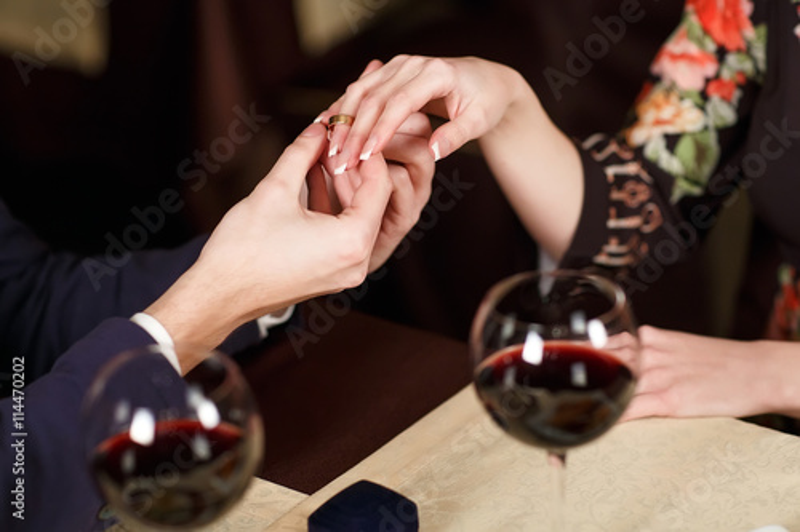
the wine glass seen at (556, 360) broader than 0.05 metres
yes
How far does the wine glass seen at (556, 360) lie from the point of view of this shot?
0.749 metres
Whats the length of the black ring box
0.053 metres
need distance the wine glass seen at (556, 360) to the black ring box seen at (365, 512)
0.128 metres
